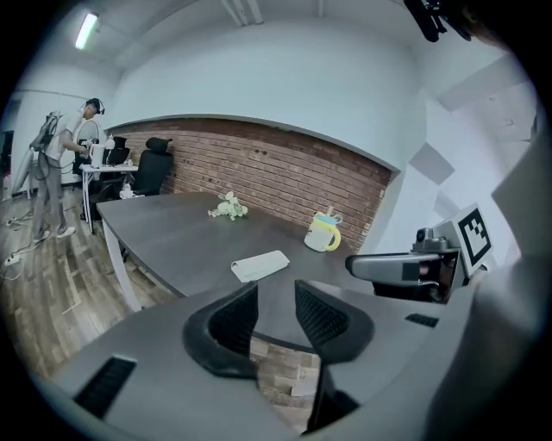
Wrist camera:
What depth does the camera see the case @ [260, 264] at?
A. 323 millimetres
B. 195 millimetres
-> A
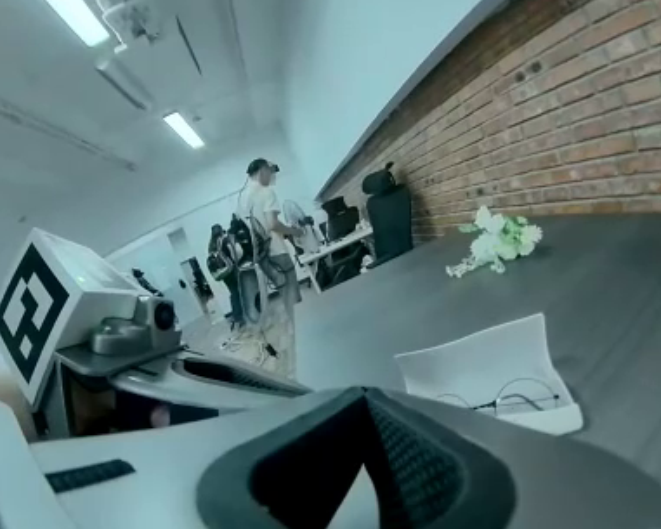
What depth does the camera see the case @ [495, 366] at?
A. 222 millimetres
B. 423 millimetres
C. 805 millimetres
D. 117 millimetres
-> A
